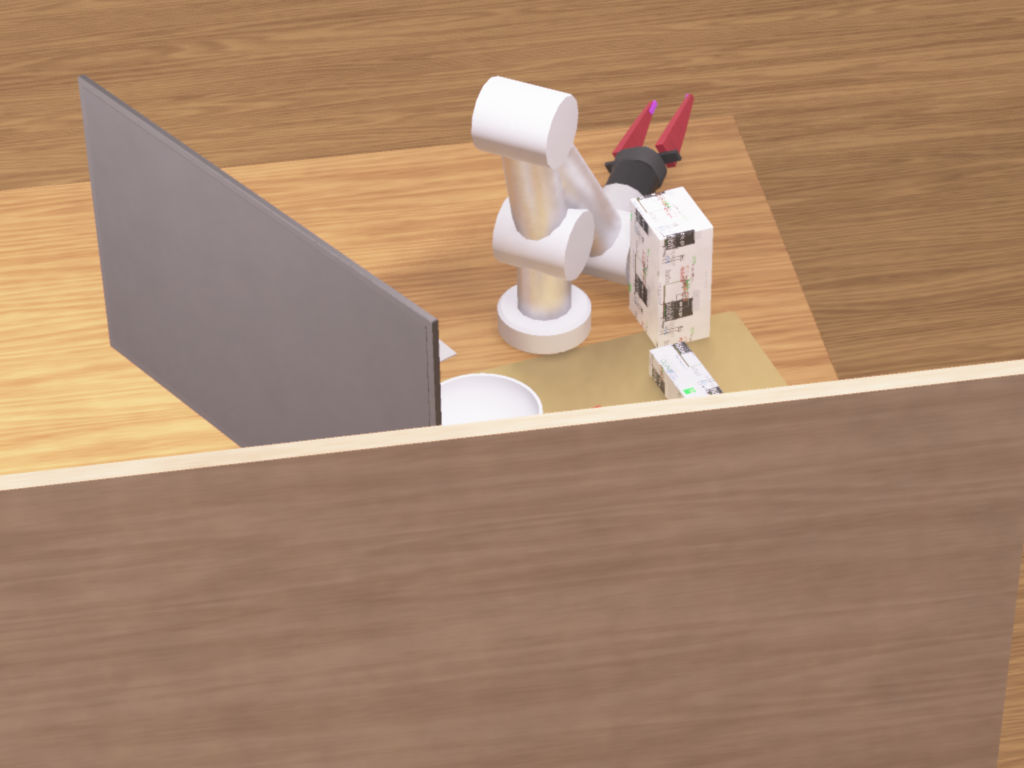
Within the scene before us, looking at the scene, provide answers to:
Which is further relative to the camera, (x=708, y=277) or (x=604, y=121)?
(x=604, y=121)

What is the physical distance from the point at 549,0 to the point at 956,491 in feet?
9.957

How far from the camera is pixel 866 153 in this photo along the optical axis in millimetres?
5322

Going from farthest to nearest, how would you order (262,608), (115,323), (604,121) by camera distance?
(604,121) > (115,323) > (262,608)

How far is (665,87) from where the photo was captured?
18.030 feet

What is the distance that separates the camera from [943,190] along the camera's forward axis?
523.0 centimetres

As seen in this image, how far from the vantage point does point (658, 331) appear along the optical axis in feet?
11.686

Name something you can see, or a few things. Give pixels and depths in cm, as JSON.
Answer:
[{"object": "monitor", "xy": [245, 297], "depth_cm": 316.1}]

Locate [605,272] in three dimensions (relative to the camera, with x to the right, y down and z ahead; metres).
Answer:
(0.110, -0.131, 3.618)

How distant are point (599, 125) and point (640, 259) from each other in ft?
6.127

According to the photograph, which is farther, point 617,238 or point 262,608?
point 617,238

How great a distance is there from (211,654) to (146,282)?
0.639 m

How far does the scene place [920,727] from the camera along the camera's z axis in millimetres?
3018

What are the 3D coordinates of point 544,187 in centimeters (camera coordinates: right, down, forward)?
(3.6, -21.9, 342.6)

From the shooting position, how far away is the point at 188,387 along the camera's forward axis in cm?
335.3

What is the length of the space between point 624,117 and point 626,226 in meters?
1.844

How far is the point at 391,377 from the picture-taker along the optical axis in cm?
299.7

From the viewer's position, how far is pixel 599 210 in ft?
11.599
